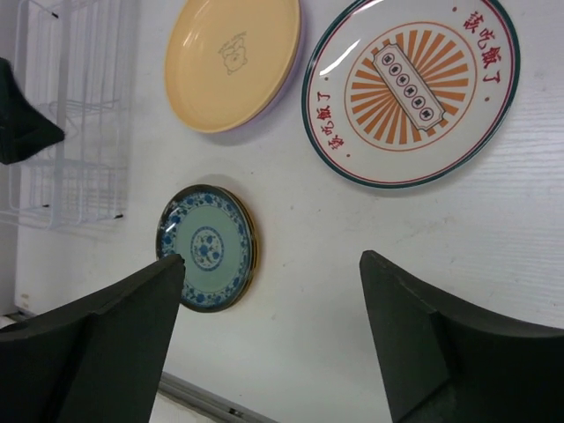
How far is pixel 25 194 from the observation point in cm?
70.0

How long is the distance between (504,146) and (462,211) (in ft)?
0.197

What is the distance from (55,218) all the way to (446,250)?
648 millimetres

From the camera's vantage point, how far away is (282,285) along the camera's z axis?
381mm

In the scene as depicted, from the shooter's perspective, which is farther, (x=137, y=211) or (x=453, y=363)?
(x=137, y=211)

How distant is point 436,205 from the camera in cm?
30.0

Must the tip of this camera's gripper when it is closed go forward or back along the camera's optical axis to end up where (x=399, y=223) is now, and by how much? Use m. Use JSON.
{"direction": "forward", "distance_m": 0.167}

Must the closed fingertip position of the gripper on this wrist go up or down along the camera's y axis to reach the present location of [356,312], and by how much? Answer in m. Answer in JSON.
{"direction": "down", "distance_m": 0.076}

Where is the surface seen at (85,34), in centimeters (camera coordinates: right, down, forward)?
(-34.0, -30.7, 59.0)

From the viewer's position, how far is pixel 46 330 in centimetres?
7.0

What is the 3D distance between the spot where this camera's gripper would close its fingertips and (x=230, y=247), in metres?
0.260

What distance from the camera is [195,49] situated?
1.468 feet

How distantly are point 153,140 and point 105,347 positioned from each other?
0.456m

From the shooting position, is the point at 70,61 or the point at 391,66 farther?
the point at 70,61

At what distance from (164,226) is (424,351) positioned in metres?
0.407

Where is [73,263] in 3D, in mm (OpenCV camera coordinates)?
(-368, 86, 604)

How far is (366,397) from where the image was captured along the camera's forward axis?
331 millimetres

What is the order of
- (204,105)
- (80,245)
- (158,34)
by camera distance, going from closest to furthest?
(204,105) < (158,34) < (80,245)

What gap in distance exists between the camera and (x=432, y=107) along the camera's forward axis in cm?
28.9

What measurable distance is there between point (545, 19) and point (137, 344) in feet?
1.127

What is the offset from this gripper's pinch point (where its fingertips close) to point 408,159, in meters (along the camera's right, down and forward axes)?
(0.111, -0.066, 0.147)

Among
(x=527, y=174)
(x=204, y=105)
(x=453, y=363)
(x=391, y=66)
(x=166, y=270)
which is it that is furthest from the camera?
(x=204, y=105)

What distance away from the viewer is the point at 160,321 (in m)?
0.120

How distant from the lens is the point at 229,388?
1.370 feet

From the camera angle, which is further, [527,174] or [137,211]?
[137,211]

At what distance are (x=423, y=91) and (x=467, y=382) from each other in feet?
0.921

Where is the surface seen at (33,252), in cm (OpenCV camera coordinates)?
(-49.6, 7.6, 68.1)
